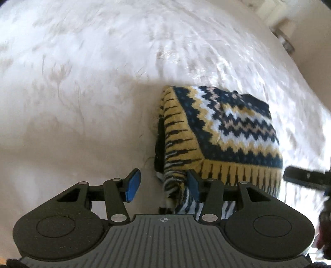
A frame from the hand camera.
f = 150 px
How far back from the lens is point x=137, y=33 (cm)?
25.3 centimetres

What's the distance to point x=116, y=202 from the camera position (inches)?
2.9 inches

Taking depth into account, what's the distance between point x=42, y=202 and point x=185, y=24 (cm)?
49.2 centimetres

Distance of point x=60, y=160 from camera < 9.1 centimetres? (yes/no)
no

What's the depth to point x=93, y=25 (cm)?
22.5 centimetres

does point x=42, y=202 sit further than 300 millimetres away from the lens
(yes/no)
no

